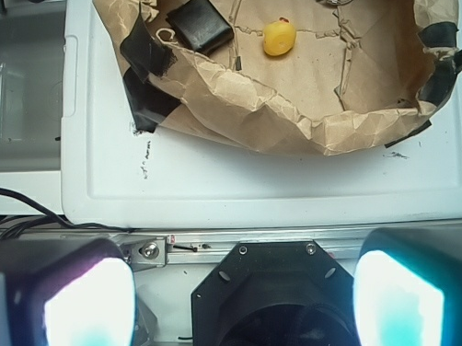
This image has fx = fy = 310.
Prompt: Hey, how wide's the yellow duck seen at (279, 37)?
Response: 3.0 cm

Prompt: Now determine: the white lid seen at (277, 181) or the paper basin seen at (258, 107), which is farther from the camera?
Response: the white lid

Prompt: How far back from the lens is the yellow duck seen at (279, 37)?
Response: 27.5 cm

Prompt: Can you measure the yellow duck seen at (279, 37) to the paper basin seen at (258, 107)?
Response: 12.5 cm

